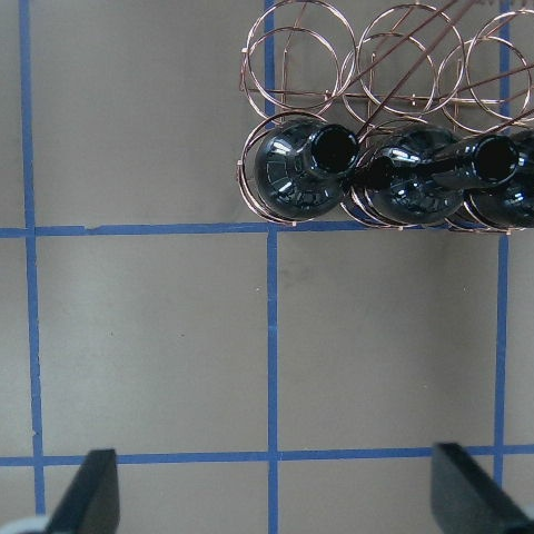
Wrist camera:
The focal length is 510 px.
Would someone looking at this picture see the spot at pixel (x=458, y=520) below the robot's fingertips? Yes
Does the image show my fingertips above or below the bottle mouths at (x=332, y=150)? Below
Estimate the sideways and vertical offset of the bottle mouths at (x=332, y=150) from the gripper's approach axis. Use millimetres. Right 39 mm and up 109 mm
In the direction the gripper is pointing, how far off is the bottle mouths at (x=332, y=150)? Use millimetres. Around 116 mm
